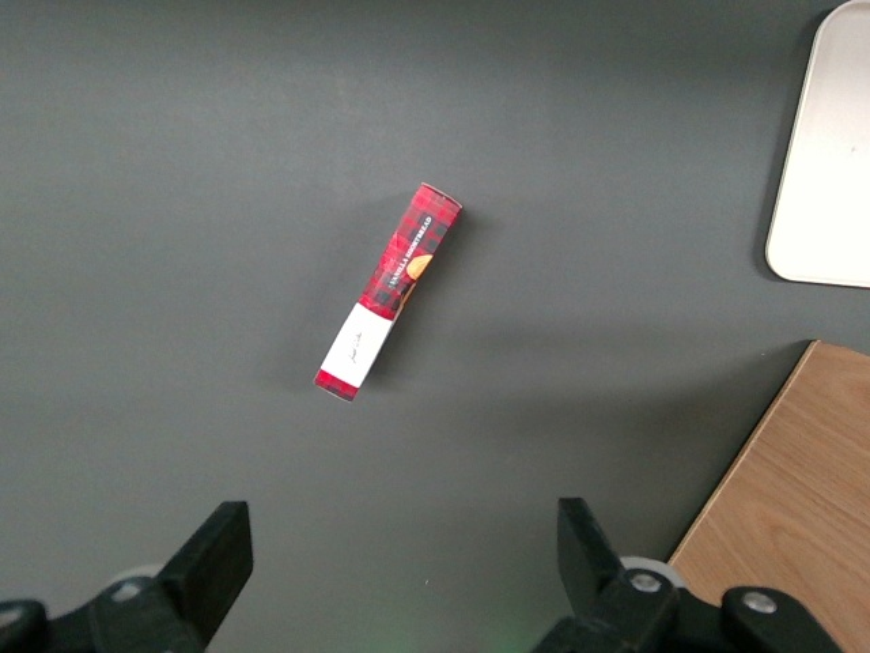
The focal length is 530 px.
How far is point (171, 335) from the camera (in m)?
0.563
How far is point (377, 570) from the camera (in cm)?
64.4
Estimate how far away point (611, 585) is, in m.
0.099
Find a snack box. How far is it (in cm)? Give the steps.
Location: (389, 289)
Edge pixels: (332, 393), (443, 193)
Apparent span = sqrt((443 - 332)**2 + (393 - 193)**2) = 229 px
Actual span ~ 21.1 cm
Depth = focal length * actual span / apparent span = 530 * 21.1 / 229 = 48.8 cm
